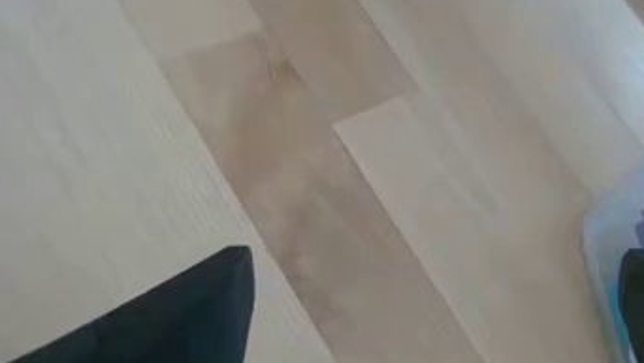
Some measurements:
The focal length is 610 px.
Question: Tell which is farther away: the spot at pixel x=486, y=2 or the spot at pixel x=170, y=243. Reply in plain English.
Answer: The spot at pixel x=486, y=2 sits farther back.

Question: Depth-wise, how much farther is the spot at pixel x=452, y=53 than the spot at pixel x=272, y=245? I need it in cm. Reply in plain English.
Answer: I'd say 6.3 cm.

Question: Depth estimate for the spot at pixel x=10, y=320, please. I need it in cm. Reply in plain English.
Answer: About 18.3 cm.

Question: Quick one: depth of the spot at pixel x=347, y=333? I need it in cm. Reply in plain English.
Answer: 20.8 cm or so.

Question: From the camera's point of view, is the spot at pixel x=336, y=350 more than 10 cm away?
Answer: Yes.

